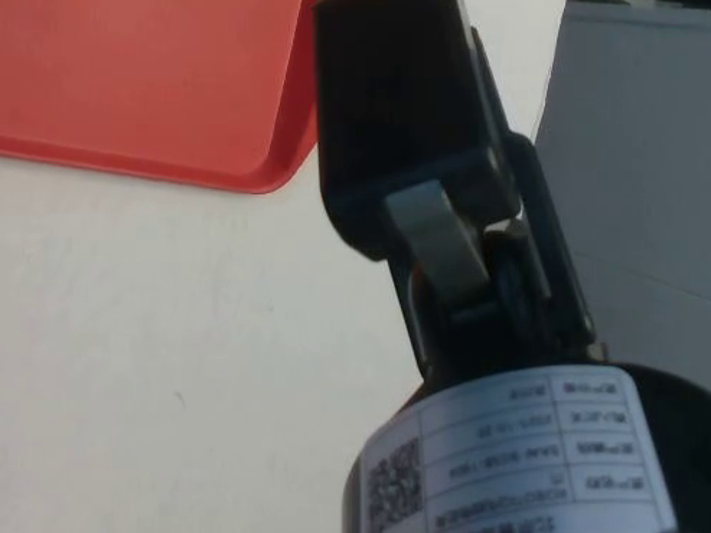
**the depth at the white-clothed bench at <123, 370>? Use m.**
0.590 meters

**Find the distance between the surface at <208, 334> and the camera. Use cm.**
61.9 centimeters

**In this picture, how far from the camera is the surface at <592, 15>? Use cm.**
146.5 centimeters

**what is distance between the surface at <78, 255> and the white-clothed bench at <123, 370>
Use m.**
0.088 meters

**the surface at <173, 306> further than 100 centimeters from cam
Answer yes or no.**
No

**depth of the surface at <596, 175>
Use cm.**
144.1 centimeters

